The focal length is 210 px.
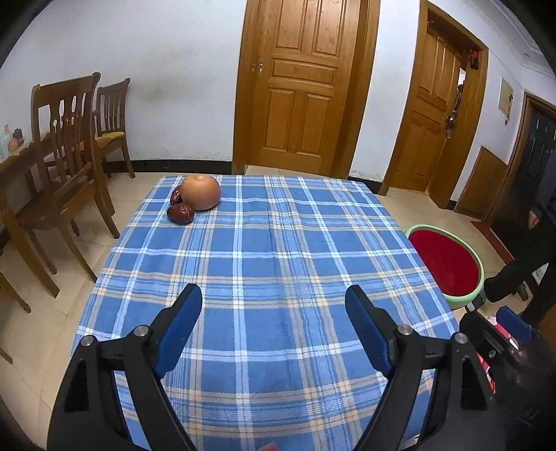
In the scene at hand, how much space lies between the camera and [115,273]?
0.246 meters

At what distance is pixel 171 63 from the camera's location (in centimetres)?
112.2

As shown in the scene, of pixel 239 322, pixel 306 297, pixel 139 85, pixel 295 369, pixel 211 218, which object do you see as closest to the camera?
pixel 295 369

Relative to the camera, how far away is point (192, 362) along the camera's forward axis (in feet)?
0.587

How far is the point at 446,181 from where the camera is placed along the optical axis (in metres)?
1.796

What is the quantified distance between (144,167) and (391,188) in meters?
2.484

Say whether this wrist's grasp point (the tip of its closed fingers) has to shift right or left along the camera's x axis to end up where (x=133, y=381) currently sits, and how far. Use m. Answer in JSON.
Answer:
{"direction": "left", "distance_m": 0.043}

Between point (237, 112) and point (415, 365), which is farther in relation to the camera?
point (237, 112)

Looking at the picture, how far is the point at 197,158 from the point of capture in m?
1.663

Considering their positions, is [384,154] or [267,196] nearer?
[267,196]

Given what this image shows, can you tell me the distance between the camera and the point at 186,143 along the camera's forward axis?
1570 millimetres

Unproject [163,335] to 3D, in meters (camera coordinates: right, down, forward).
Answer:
(-0.043, 0.041, 0.067)

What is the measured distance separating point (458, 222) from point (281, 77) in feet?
7.508

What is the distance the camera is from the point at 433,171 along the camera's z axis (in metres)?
1.972

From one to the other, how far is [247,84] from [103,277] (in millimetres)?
1585

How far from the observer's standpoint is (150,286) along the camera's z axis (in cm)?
24.4

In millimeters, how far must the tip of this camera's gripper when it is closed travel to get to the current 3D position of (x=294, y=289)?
149

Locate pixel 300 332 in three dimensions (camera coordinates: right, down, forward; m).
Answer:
(0.028, 0.117, 0.224)

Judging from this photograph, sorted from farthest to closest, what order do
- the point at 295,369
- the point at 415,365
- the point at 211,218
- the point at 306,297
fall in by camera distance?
1. the point at 211,218
2. the point at 306,297
3. the point at 295,369
4. the point at 415,365

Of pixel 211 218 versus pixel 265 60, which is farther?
pixel 265 60

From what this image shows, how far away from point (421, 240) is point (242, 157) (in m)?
1.539

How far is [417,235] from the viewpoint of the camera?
1.548 ft

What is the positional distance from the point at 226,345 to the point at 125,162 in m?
2.106

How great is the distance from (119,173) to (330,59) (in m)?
2.234

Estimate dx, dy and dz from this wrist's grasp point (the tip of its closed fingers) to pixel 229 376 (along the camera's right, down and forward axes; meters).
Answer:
(-0.046, 0.112, 0.043)

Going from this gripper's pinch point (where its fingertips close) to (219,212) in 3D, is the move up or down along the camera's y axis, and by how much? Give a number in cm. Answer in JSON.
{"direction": "up", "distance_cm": 6.6}

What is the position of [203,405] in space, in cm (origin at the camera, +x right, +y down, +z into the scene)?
(-6.9, 16.8, 14.4)
